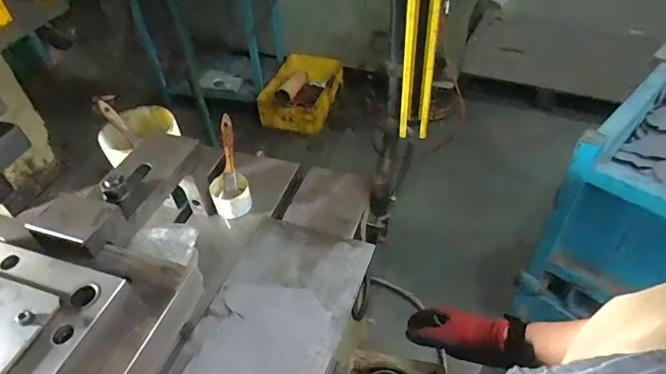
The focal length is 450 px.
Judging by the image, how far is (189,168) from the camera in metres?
0.723

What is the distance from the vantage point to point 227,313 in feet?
2.134

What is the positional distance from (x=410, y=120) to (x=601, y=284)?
60.2 centimetres

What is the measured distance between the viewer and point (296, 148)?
2.050 meters

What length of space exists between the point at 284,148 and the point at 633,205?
1462 millimetres

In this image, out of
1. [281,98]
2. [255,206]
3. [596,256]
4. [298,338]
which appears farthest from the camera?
[281,98]

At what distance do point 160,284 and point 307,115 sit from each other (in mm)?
1904

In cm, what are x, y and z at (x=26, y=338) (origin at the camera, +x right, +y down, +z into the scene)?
(-28.9, 14.3, 42.4)

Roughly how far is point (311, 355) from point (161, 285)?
216 millimetres

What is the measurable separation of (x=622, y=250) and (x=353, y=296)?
63.2 cm

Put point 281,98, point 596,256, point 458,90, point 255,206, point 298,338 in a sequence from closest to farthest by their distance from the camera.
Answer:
point 298,338, point 255,206, point 596,256, point 458,90, point 281,98

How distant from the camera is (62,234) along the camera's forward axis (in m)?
0.541

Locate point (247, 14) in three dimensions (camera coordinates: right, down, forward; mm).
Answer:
(-433, -870, 2270)

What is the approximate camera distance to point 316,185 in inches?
32.75

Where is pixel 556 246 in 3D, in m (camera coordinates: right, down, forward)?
(0.499, 0.132, 1.004)

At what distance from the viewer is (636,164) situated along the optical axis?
98.4 centimetres

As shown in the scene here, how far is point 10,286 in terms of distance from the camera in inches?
18.19

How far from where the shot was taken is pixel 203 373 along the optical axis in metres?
0.593

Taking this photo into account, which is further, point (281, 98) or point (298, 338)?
point (281, 98)

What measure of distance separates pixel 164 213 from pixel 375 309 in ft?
3.375

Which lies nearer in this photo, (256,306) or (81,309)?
(81,309)

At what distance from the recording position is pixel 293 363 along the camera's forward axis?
591 millimetres

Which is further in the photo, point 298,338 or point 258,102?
point 258,102
